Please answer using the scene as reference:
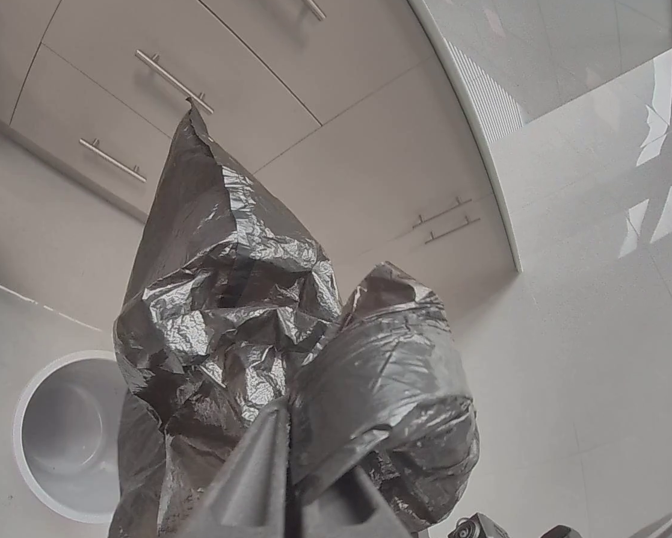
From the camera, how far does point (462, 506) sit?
0.77 m

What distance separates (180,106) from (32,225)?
43.2 cm

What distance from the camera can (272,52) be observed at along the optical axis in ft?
1.25

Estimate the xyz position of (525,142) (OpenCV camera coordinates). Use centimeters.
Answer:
(78.0, -48.9, 111.7)

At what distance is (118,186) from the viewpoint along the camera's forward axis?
1.811 ft

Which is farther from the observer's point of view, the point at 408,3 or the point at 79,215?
the point at 79,215

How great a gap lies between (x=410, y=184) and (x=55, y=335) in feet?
2.61

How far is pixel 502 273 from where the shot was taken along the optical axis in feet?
3.25

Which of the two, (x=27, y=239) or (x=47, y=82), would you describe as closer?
(x=47, y=82)

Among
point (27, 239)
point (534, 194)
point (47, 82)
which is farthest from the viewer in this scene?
point (534, 194)

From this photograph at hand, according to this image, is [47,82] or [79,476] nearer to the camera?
[47,82]

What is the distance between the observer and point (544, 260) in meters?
0.93

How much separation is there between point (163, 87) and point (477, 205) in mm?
698

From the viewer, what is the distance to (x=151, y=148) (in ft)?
1.60

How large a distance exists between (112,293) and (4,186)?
0.35 metres

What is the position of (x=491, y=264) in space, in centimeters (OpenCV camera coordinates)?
(48.5, -0.9, 94.0)

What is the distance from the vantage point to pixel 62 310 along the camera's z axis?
488 millimetres

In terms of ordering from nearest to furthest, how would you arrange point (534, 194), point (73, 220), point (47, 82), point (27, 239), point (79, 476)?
point (47, 82), point (79, 476), point (27, 239), point (73, 220), point (534, 194)

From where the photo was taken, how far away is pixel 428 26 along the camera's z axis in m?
0.36

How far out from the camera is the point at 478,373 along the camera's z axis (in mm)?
915

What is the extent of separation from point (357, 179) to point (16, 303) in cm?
72.7

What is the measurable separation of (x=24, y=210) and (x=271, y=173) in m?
0.56

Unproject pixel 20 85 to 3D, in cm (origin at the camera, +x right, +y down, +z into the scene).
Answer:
(-54.2, -31.9, 31.4)
